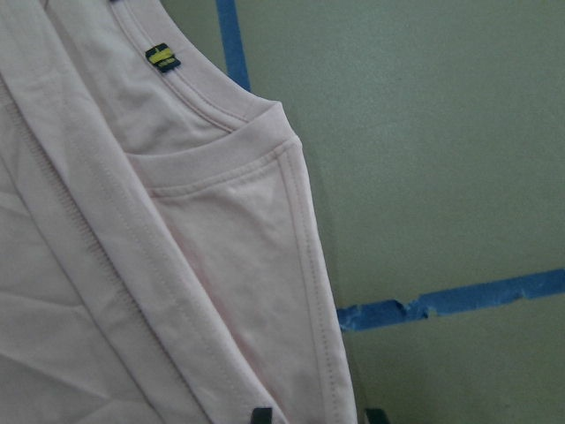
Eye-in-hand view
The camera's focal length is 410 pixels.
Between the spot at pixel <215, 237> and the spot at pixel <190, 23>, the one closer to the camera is the spot at pixel <215, 237>.
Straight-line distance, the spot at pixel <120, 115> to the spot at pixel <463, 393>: 19.5 cm.
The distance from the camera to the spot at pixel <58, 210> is 18.5 cm.
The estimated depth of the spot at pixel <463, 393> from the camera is 15.9 cm.
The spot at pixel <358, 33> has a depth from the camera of 21.1 cm.
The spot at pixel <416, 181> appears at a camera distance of 18.6 cm.
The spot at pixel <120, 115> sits 19.9 cm from the camera.
